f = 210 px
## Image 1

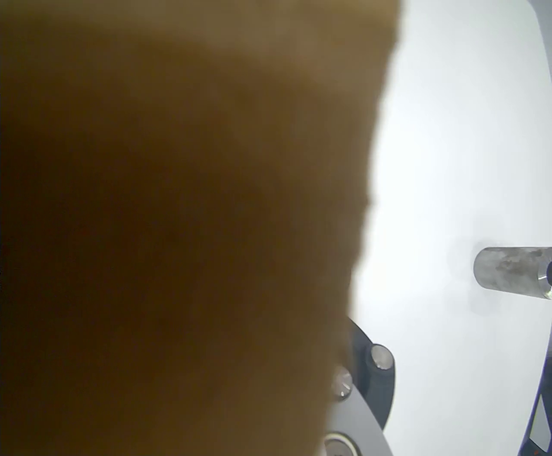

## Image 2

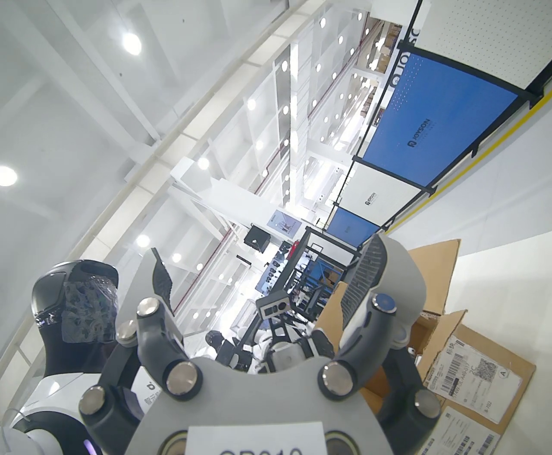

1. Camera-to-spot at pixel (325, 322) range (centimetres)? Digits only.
62.8
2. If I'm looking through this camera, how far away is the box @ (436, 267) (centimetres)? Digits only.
33.7
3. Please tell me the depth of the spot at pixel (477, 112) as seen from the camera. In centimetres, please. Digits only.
181.4
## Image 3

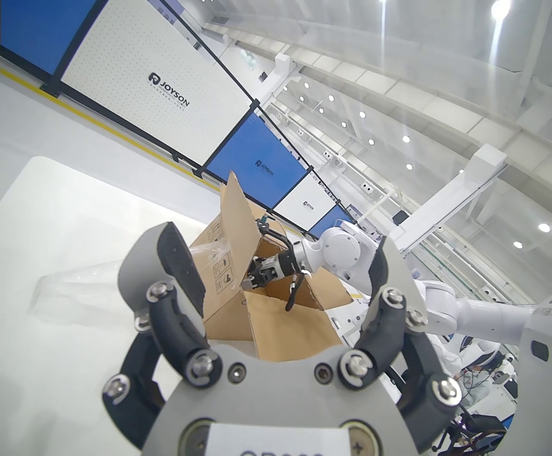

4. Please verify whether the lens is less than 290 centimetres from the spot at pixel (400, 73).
no
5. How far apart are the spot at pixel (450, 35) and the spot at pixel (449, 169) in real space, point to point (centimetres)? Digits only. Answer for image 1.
15.1
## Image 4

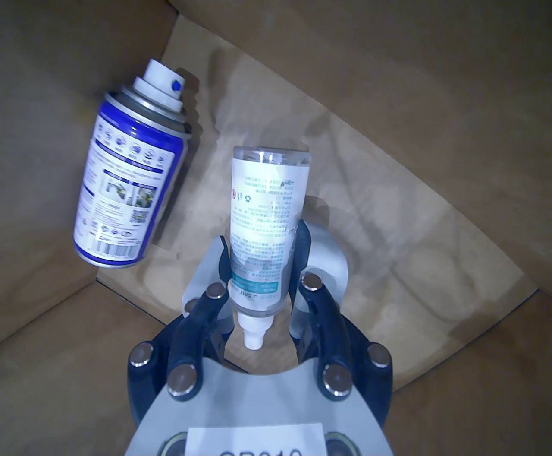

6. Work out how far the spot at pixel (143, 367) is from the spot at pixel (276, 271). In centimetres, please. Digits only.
6.8
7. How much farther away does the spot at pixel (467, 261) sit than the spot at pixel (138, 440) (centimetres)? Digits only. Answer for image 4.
9.2
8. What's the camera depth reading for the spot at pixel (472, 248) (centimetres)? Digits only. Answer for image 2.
146.4
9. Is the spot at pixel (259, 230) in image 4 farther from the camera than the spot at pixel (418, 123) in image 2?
no
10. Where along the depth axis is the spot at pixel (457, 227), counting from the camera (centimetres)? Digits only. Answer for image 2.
179.2
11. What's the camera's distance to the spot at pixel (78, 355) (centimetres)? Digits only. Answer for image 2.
41.9
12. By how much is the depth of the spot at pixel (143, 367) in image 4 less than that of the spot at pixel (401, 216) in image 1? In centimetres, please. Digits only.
11.3
